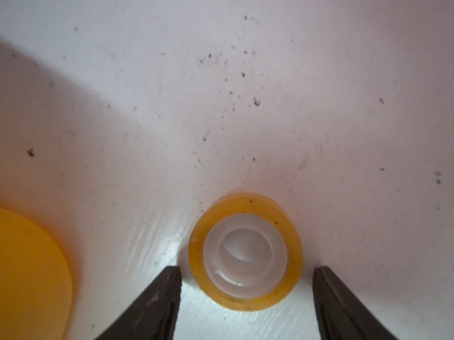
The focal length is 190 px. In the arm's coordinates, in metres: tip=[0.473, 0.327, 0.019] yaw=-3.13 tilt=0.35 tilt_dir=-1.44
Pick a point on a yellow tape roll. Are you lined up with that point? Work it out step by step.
Yellow tape roll: pixel (245, 250)
Going straight down, the gripper lands at: (254, 274)
Gap right in the image ≈ -0.005 m
Gap up in the image ≈ 0.012 m
Image right, in the arm's axes = (cos(yaw), sin(yaw)) = (cos(-3.13), sin(-3.13)) = (-1.000, -0.012)
Image up, in the arm's axes = (-sin(yaw), cos(yaw)) = (0.012, -1.000)
Move = gap right × image right + gap up × image up = -0.005 × (-1.000, -0.012) + 0.012 × (0.012, -1.000) = (0.005, -0.012) m
Target = tip + move = (0.473, 0.327) + (0.005, -0.012) = (0.478, 0.315) m
Distance to move = √(0.005² + (-0.012)²) = 0.013 m
Lined up (within 0.02 m)? 0.013 < 0.02, so yes
